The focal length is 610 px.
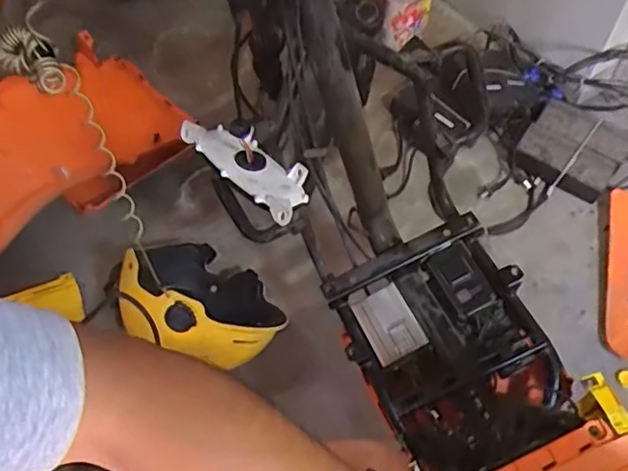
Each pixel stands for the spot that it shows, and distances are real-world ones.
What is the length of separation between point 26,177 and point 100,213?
129 millimetres

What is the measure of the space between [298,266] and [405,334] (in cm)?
33.3

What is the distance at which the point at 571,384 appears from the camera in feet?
2.46

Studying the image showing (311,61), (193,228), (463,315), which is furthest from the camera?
(193,228)

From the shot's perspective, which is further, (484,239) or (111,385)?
(484,239)

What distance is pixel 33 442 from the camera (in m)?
0.26

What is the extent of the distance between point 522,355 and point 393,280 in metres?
0.19

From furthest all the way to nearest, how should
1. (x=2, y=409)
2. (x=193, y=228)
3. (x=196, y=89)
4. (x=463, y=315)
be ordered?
(x=196, y=89) > (x=193, y=228) > (x=463, y=315) > (x=2, y=409)

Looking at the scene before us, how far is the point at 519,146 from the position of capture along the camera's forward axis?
1.17 m

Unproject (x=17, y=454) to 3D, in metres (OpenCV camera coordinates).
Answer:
(-0.128, 0.094, 0.261)

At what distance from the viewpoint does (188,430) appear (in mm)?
290

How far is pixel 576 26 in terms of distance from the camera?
3.842ft

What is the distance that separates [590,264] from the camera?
1.08 m

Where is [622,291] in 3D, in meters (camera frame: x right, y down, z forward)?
(0.527, 0.095, 1.054)

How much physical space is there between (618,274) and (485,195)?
10.44 inches

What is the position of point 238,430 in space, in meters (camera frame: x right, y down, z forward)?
(-0.037, 0.095, 0.296)

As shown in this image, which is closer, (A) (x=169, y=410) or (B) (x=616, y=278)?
(A) (x=169, y=410)

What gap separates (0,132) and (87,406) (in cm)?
87.1

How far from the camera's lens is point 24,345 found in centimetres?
26.4

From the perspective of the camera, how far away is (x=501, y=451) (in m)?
0.70

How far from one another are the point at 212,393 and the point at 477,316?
21.42 inches

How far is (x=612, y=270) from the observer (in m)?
1.07

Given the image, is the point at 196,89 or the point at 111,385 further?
the point at 196,89
